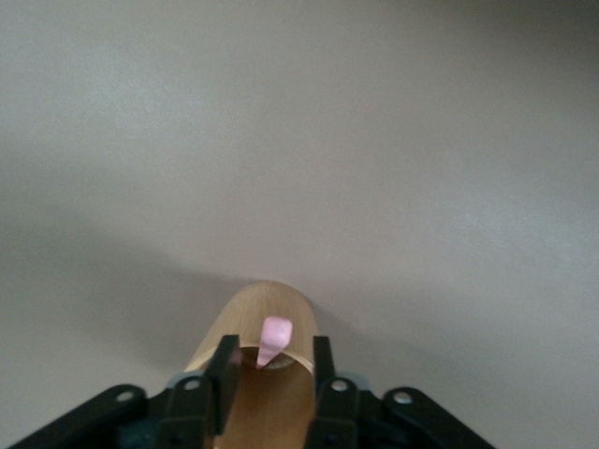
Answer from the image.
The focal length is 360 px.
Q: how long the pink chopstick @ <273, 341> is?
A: 2.0 centimetres
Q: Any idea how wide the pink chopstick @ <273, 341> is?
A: 1.4 centimetres
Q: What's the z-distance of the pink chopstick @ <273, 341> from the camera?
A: 17.7 centimetres
